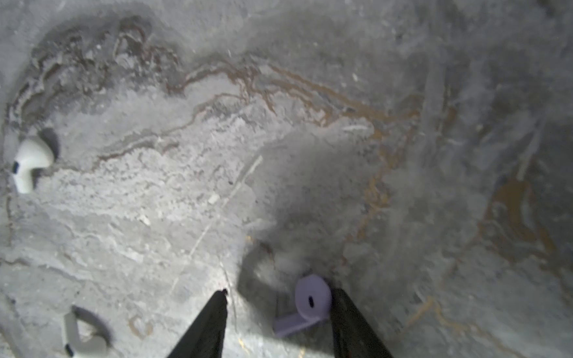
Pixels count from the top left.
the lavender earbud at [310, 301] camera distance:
0.095 meters.
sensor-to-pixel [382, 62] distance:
0.093 meters.
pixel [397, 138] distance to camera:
0.093 meters.
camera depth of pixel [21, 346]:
0.127 meters.
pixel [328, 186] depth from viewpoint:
0.098 meters.
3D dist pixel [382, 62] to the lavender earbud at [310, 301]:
0.100 meters.
